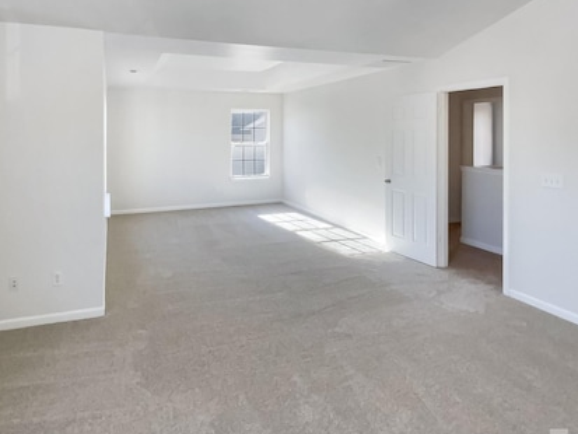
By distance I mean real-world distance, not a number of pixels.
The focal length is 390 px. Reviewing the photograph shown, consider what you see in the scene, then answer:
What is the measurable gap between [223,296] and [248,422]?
169 cm

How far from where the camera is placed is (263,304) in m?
3.63

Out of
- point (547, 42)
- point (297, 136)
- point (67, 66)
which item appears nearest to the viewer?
point (67, 66)

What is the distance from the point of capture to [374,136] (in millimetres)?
5685

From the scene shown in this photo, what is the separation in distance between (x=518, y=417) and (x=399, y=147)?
344cm

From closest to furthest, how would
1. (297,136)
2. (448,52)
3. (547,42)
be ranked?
(547,42) → (448,52) → (297,136)

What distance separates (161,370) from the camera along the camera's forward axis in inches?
101

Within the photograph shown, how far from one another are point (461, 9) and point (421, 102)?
1.36 meters

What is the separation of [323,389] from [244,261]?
8.23ft

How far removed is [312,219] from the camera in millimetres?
7309

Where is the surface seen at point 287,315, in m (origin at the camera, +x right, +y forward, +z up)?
(-0.04, 3.43, -0.83)

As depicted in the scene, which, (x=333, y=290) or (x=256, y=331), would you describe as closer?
(x=256, y=331)

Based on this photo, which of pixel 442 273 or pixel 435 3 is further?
pixel 442 273

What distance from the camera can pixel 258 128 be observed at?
862cm

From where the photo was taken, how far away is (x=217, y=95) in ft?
25.9

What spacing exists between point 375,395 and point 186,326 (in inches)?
59.2

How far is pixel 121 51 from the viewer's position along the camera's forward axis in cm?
379

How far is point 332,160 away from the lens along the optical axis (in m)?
6.79

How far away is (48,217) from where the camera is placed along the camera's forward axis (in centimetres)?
295

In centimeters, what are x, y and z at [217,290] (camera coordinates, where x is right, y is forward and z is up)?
(-73, 390, -72)

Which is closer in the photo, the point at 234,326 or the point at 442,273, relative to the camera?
the point at 234,326

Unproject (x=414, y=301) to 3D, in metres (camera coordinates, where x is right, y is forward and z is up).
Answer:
(1.13, 3.82, -0.76)

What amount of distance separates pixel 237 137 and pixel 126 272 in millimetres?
4795
